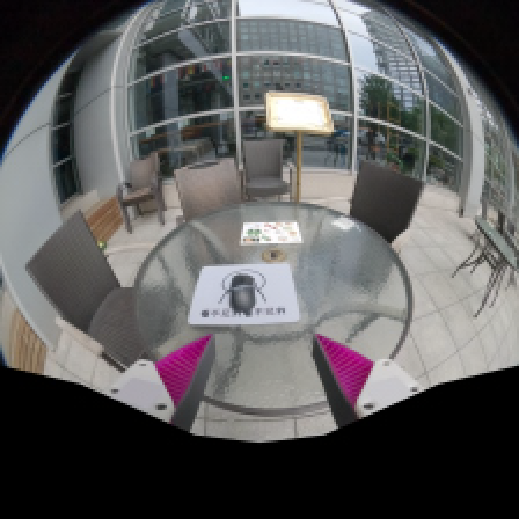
The actual distance between the small white printed card at (223, 295) and the dark mouse at (242, 288) is close to 6.7 cm.
For the small white printed card at (223, 295), the width is 26.3 cm.
